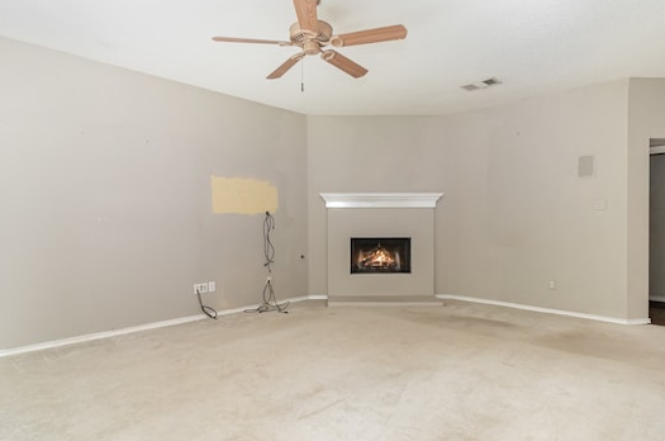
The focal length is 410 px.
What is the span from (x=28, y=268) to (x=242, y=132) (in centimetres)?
274

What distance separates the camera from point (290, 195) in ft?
19.1

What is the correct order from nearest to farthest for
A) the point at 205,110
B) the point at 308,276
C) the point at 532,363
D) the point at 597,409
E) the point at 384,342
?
the point at 597,409 → the point at 532,363 → the point at 384,342 → the point at 205,110 → the point at 308,276

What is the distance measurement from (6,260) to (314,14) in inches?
129

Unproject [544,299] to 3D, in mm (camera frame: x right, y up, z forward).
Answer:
(2686, -1008, 5084)

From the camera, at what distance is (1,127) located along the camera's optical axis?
11.5 ft

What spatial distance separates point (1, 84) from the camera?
3527 millimetres

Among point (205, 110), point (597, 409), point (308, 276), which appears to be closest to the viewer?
point (597, 409)

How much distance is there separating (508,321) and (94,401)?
408cm

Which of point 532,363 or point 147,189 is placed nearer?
point 532,363

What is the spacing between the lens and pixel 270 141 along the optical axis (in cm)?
558

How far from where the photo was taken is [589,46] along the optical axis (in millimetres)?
3617

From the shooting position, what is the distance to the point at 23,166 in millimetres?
3625

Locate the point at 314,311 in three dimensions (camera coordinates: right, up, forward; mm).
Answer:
(-225, -1173, 5202)

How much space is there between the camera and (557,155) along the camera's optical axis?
5.01 m

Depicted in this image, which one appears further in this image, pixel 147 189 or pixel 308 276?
pixel 308 276

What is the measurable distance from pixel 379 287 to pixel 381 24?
3.51 meters

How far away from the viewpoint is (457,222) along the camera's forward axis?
5.95 m

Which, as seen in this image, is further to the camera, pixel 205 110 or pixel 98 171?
pixel 205 110

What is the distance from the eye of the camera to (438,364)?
10.4 feet

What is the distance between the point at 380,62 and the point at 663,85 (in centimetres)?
317

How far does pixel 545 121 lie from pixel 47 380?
18.8 feet

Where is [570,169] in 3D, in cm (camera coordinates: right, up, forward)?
(289, 62, 490)
